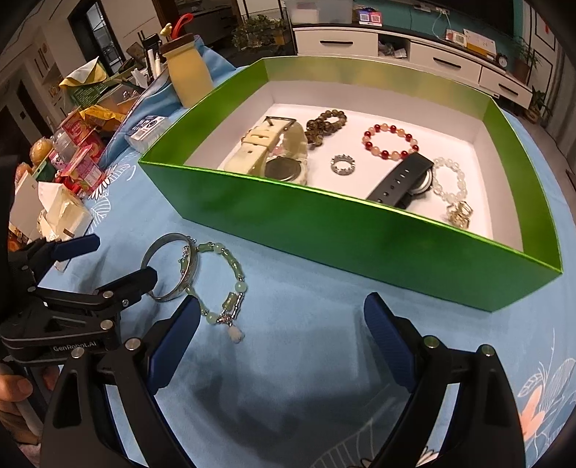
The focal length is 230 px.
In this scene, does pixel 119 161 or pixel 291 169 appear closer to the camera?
pixel 291 169

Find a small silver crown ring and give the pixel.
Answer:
(343, 165)

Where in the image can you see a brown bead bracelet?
(325, 124)

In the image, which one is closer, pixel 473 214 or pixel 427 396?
pixel 427 396

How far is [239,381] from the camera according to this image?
0.115 metres

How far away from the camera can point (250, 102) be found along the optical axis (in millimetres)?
225

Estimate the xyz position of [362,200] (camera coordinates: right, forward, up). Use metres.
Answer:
(0.028, 0.081, 0.013)

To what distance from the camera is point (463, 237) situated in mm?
69

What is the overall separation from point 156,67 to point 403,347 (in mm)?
520

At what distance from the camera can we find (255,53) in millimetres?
1247

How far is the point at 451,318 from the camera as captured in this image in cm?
11.3

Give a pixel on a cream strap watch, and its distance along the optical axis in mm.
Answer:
(267,146), 134 mm

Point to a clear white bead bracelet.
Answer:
[448, 179]

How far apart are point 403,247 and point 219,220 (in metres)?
0.119

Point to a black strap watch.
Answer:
(401, 181)

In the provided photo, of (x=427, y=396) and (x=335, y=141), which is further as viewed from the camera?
(x=335, y=141)

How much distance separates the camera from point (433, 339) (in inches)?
2.61

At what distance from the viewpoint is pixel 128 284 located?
0.377 ft

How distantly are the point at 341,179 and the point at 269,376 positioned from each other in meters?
0.159

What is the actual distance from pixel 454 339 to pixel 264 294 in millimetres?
134

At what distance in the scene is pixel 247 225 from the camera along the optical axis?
0.141 metres

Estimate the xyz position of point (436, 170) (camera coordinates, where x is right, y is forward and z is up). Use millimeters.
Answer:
(143, 175, 61)
